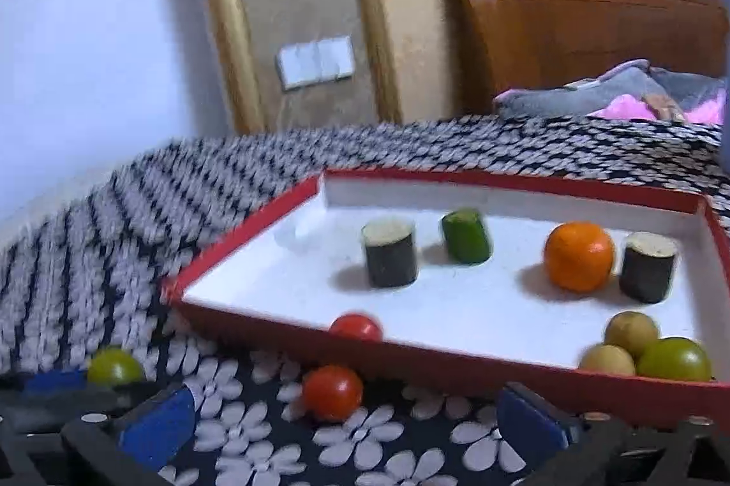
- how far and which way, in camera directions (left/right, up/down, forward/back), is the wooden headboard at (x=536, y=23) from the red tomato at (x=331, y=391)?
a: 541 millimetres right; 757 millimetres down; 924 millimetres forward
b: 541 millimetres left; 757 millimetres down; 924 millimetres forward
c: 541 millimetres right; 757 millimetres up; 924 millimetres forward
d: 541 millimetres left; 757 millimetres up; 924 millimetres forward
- c
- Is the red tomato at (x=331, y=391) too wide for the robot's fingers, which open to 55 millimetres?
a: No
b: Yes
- a
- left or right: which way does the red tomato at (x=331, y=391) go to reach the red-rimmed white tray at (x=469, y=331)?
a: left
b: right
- b
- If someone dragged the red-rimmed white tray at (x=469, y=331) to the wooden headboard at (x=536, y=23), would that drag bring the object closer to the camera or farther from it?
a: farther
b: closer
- a
